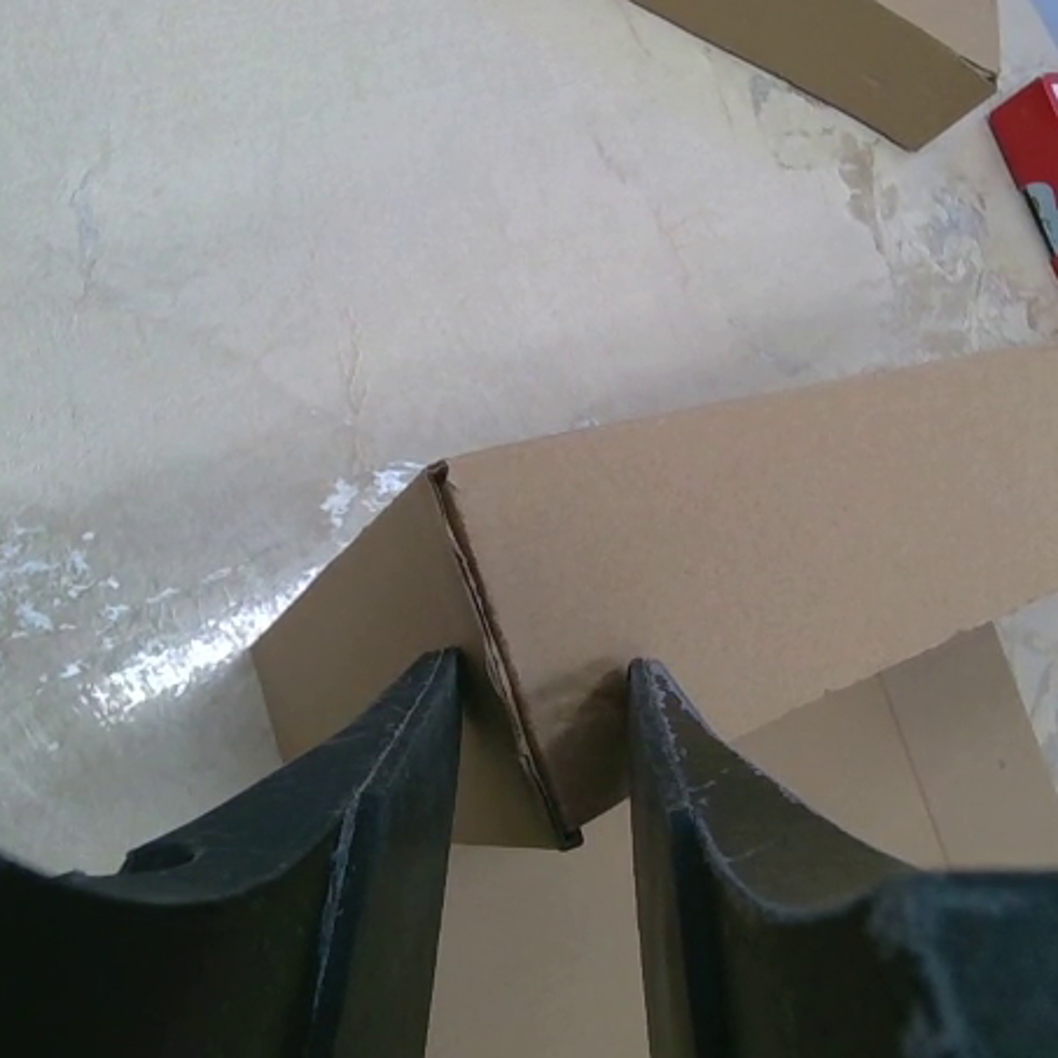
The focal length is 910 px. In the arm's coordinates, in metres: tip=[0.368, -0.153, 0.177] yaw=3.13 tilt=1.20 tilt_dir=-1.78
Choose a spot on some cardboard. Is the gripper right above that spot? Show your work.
Cardboard: at (886, 38)
Going straight down, the gripper lands at: (541, 673)
Error right in the picture ≈ 0.240 m
Error up in the picture ≈ 0.356 m
Picture right, in the arm's axes = (cos(yaw), sin(yaw)) = (cos(3.13), sin(3.13)) = (-1.000, 0.012)
Picture up, in the arm's axes = (-sin(yaw), cos(yaw)) = (-0.012, -1.000)
Move = error right * picture right + error up * picture up = 0.240 * (-1.000, 0.012) + 0.356 * (-0.012, -1.000) = (-0.244, -0.353) m
Goal = tip + move = (0.368, -0.153) + (-0.244, -0.353) = (0.124, -0.506) m
Distance to move = sqrt((-0.244)^2 + (-0.353)^2) = 0.429 m
Lined up (within 0.02 m)? 0.429 >= 0.02, so no
